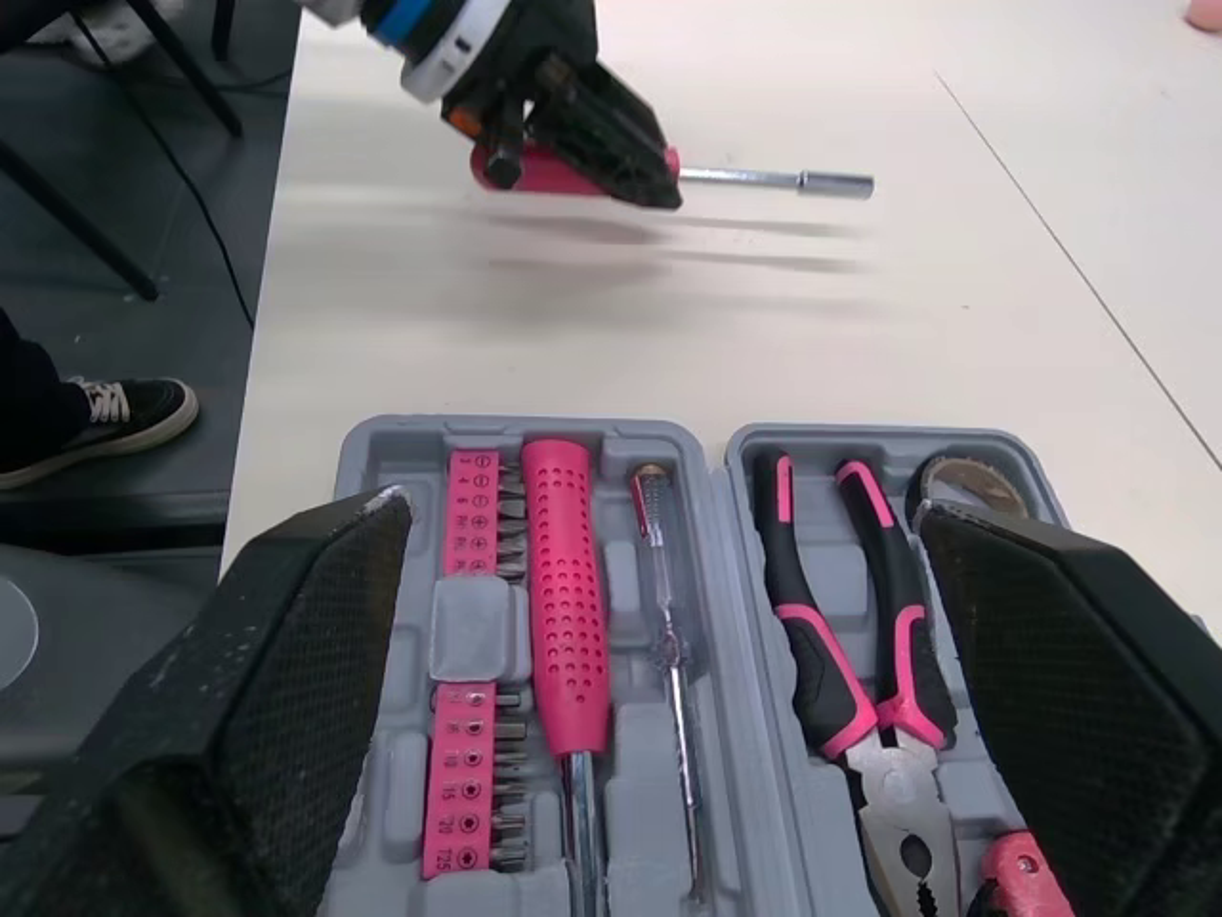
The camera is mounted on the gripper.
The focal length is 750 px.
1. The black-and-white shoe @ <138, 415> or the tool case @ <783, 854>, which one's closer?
the tool case
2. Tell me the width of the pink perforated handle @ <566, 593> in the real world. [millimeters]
21 mm
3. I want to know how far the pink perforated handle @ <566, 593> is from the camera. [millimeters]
219 mm
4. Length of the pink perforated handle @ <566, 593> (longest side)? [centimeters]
9.7 cm
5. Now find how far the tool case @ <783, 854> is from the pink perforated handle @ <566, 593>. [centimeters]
8.9 cm
